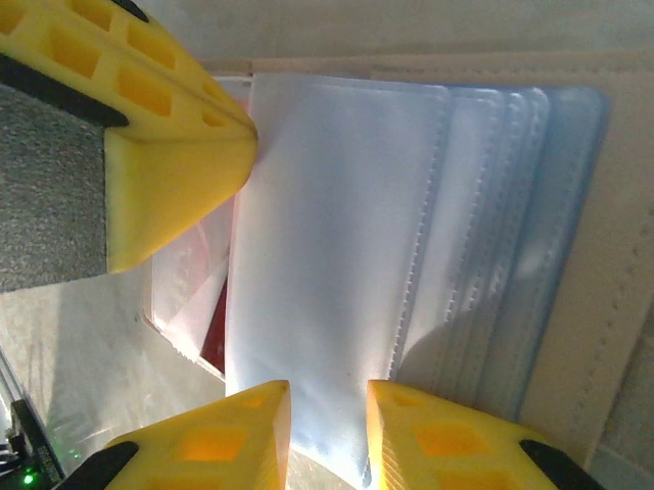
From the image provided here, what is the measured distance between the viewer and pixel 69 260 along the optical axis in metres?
0.075

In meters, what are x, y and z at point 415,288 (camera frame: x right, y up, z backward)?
(0.018, -0.008, -0.083)

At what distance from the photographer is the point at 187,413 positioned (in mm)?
74

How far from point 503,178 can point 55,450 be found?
1.331 feet

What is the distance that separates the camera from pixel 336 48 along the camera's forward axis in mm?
98

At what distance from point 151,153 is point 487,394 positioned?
77mm

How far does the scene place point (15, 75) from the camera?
53mm

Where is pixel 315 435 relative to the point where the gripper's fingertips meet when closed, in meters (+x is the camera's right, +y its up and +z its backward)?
(-0.004, -0.015, -0.015)

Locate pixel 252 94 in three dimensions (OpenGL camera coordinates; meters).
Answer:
(-0.020, 0.042, -0.107)

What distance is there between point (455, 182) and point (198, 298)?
9.8cm

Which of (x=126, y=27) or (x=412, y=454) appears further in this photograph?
(x=126, y=27)

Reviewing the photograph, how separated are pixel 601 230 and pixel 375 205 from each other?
4.2cm

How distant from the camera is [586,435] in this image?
0.070 m

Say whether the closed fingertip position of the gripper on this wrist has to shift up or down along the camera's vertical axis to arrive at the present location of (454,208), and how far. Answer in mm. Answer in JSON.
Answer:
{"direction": "up", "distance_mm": 43}

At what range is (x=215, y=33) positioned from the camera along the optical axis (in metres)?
0.129

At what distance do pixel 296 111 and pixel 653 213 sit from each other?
7.4cm

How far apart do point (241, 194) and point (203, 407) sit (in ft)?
0.195

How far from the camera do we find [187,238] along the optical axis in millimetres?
140

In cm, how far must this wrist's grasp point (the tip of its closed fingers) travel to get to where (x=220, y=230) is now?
6.3

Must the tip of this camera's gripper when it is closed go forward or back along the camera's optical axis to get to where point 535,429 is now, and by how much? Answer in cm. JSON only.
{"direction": "back", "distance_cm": 1.8}

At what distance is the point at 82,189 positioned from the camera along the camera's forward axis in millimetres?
65

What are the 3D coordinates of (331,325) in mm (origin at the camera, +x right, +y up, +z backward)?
(1, -19, -99)

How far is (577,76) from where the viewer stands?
66 millimetres
